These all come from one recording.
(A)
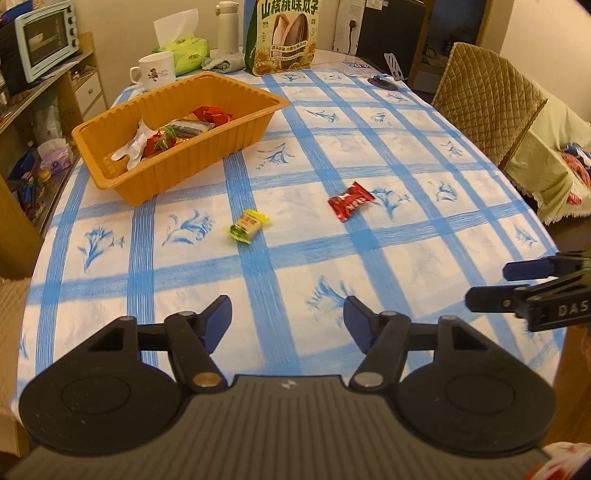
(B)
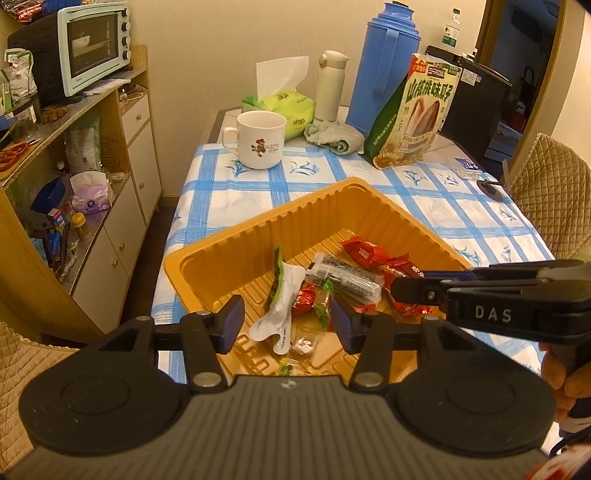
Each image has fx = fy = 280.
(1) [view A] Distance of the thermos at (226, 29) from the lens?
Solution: 25.5 in
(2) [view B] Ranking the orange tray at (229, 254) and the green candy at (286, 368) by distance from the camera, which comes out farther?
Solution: the orange tray
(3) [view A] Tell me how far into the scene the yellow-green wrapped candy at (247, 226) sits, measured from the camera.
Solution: 10.9 in
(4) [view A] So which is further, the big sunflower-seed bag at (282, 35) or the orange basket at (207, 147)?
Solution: the big sunflower-seed bag
